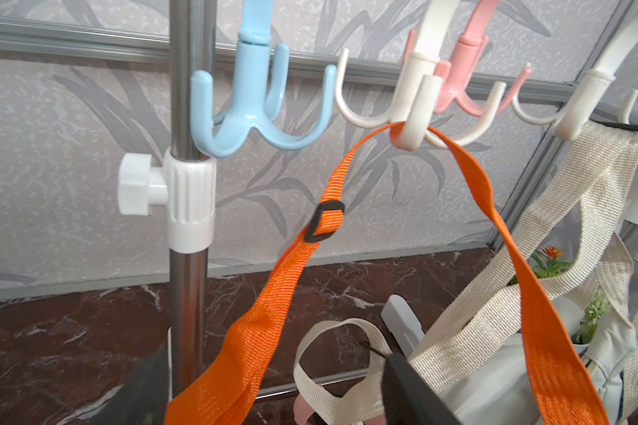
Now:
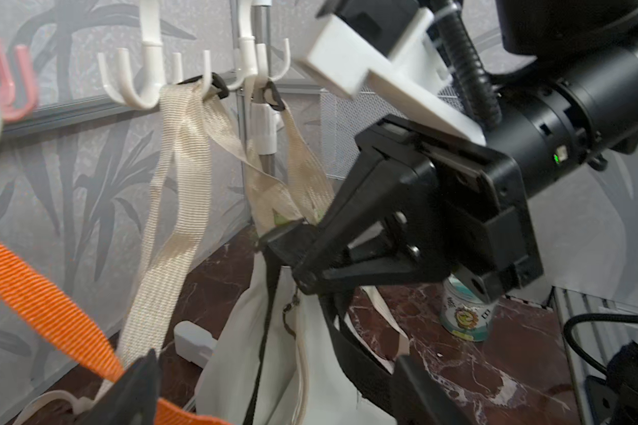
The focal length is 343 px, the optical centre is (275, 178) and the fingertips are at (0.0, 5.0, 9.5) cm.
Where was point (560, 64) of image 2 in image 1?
out of view
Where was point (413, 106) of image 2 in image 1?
out of view
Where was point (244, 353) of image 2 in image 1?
[507, 394]
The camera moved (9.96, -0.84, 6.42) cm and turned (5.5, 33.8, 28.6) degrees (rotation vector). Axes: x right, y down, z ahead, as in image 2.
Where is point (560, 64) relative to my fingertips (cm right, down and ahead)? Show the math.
Match in image 1: out of view, so can't triangulate
Estimated depth ≈ 17.0 cm
Right of the camera ≈ 14.2 cm
Down from the camera ≈ -5.3 cm
From the fingertips = (right, down, depth) - fingertips = (14.2, -5.3, 17.0) - (0.0, 5.0, 9.5) = (14.2, -10.3, 7.5) cm
If I closed now, would that point be between the fingertips? no
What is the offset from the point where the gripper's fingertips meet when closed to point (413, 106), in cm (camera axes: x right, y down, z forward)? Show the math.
Match in image 1: out of view, so can't triangulate
Estimated depth ≈ 15.4 cm
Right of the camera ≈ 6.2 cm
Down from the camera ≈ -3.0 cm
From the fingertips = (right, down, depth) - fingertips = (6.2, -3.0, 15.4) - (0.0, 5.0, 9.5) = (6.2, -8.0, 5.9) cm
If I closed now, would that point be between the fingertips? no
